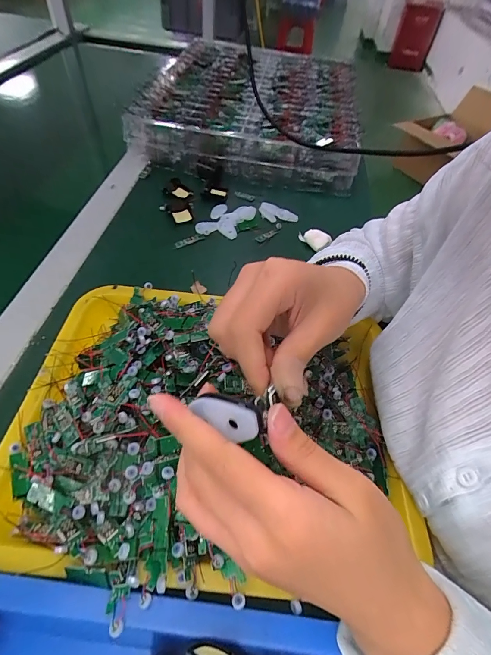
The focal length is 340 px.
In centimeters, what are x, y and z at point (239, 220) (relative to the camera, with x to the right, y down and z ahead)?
(-0.9, -16.5, 53.0)

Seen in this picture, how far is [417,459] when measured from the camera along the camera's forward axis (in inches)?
9.68

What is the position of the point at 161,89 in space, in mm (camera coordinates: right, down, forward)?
(-163, -466, 676)

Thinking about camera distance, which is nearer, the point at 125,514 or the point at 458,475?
the point at 458,475

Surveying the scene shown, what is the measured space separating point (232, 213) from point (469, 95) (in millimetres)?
2299

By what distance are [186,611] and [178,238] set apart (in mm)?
417

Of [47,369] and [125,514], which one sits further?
[47,369]

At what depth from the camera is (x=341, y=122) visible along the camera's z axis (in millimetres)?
626

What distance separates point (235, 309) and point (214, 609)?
0.616 feet

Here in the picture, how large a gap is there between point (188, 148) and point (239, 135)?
90mm

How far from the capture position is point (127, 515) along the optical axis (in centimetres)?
24.1

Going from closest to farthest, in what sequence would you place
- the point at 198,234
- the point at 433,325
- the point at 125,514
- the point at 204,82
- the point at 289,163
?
the point at 125,514, the point at 433,325, the point at 198,234, the point at 289,163, the point at 204,82

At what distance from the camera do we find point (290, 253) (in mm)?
502

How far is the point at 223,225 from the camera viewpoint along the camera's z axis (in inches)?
20.45

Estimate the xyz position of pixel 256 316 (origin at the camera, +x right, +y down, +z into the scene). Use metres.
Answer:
(0.006, -0.006, 0.171)

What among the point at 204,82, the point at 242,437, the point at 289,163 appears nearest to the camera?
the point at 242,437

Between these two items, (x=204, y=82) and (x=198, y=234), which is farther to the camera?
(x=204, y=82)

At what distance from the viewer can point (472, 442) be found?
21.8 cm

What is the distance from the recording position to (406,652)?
0.474 feet

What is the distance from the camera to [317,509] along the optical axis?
13.3 cm

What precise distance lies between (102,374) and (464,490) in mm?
278

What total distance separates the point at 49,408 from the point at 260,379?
217 millimetres

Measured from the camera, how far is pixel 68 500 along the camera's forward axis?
24.5cm
